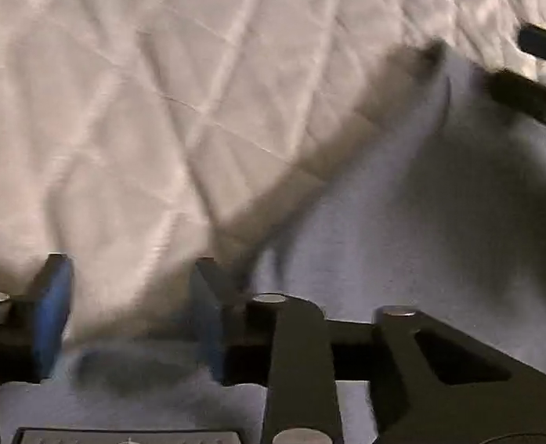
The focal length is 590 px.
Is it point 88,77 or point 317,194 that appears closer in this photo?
point 88,77

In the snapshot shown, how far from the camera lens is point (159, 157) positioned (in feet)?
0.73

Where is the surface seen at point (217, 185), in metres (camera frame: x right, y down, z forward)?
(-0.023, -0.015, 0.235)

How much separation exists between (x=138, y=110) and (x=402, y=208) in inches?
4.86

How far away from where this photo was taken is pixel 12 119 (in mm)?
185

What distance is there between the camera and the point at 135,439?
6.2 cm

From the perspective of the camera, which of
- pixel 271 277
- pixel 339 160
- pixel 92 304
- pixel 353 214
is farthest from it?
pixel 339 160

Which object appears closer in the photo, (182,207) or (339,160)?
(182,207)

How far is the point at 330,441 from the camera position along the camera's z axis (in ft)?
0.22

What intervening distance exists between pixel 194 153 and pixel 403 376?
0.17 m

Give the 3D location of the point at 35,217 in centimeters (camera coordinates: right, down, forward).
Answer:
(-7.9, -0.1, 18.3)

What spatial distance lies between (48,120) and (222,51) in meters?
0.10

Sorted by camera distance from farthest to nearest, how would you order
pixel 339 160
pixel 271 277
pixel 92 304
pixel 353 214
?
1. pixel 339 160
2. pixel 353 214
3. pixel 271 277
4. pixel 92 304

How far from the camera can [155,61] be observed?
23.8 centimetres

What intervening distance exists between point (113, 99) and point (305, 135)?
0.09 meters

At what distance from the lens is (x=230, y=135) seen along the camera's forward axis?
0.25 meters

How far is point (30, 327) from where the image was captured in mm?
94

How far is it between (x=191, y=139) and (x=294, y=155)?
0.05m

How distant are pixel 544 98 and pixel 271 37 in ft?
0.51

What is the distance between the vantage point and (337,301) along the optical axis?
222mm

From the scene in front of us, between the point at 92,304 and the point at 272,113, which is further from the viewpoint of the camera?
the point at 272,113

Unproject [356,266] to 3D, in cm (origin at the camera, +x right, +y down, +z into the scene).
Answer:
(3.4, 1.8, 23.4)

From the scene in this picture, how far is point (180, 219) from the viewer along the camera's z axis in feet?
0.72
